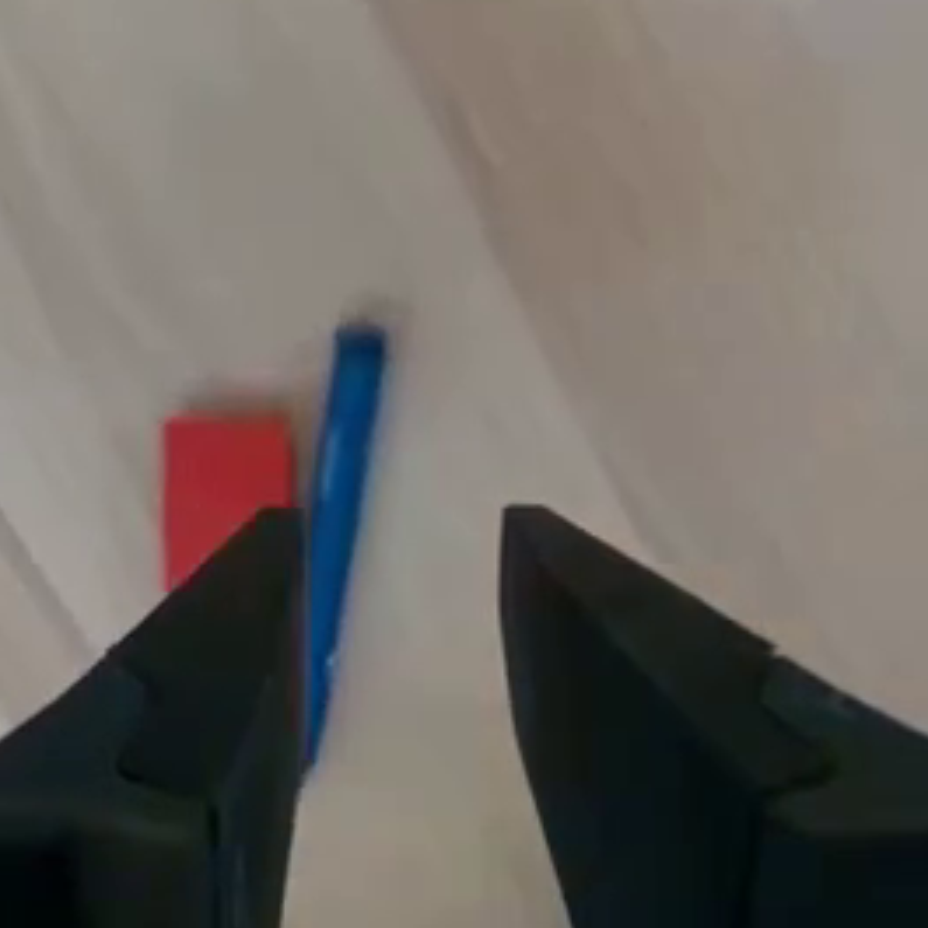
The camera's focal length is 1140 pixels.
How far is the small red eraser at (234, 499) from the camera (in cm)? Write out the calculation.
Real size ~ 2.3 cm
Edge pixels: (159, 499), (295, 499)
Apparent size = 295 - 159 = 136 px
Distance from the camera = focal length * real size / apparent size = 1140 * 2.3 / 136 = 19.3 cm
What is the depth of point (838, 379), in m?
0.16
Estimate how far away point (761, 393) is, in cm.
16.7
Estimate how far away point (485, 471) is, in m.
0.18
